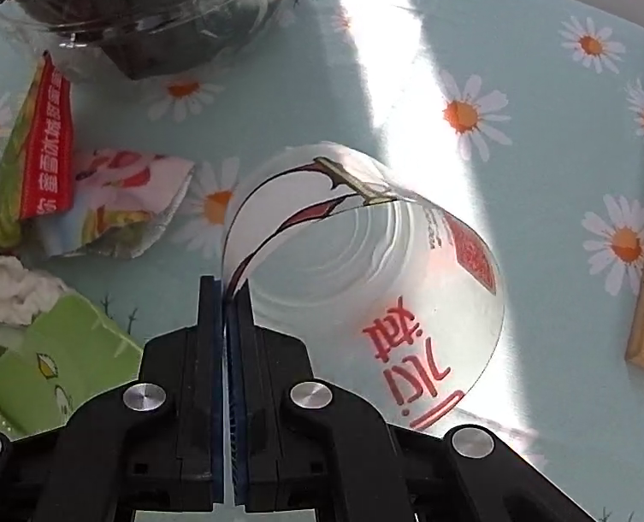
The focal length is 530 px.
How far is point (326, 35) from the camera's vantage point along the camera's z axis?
338mm

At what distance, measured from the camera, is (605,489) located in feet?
0.771

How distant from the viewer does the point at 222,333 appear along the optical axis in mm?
106

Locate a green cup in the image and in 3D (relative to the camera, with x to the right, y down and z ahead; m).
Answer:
[24, 372], at (-0.145, 0.063, 0.232)

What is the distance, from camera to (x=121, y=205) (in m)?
0.250

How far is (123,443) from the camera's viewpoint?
70mm

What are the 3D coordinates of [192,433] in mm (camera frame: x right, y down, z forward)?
(-19, 28, 79)

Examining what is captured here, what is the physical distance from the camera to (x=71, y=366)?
0.770 feet

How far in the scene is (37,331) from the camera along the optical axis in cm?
24.0

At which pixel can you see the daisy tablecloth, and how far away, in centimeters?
(511, 72), 32.3 centimeters

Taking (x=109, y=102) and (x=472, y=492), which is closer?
(x=472, y=492)

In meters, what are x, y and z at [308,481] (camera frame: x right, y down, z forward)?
(-0.001, 0.033, 0.075)

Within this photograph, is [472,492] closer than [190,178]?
Yes

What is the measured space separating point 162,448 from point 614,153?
32.3 cm

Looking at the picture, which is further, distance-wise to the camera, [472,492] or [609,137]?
[609,137]

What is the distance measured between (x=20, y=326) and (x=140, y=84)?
0.186 m

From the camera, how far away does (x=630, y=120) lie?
30.7cm

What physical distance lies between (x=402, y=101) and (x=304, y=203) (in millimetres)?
205

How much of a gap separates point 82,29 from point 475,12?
270 mm

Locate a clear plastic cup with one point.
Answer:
(367, 268)
